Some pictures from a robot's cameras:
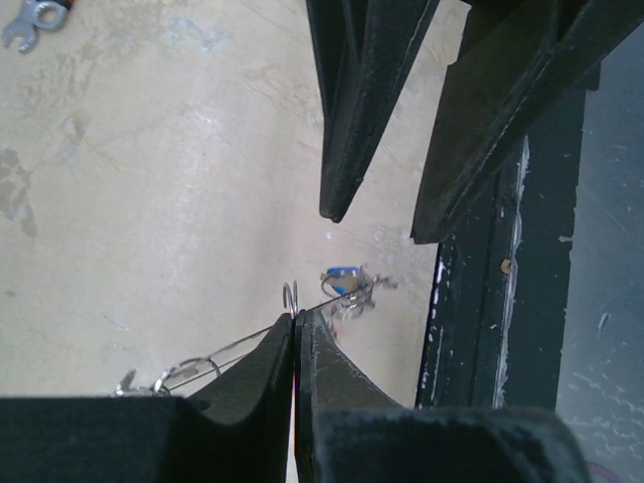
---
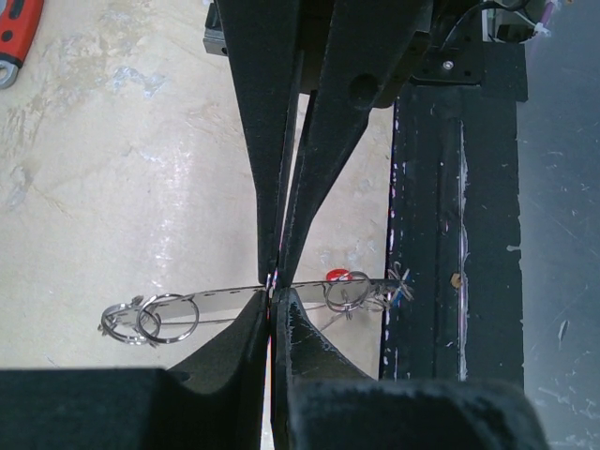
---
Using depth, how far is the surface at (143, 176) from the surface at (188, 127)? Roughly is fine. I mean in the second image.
6 cm
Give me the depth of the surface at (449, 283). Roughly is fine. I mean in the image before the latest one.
37 cm
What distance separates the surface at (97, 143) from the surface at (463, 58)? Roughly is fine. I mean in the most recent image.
37 cm
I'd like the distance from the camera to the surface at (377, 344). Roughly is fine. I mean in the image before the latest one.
37 cm
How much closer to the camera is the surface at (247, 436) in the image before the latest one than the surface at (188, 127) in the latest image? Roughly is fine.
34 cm
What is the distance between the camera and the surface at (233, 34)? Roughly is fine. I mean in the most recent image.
10 cm
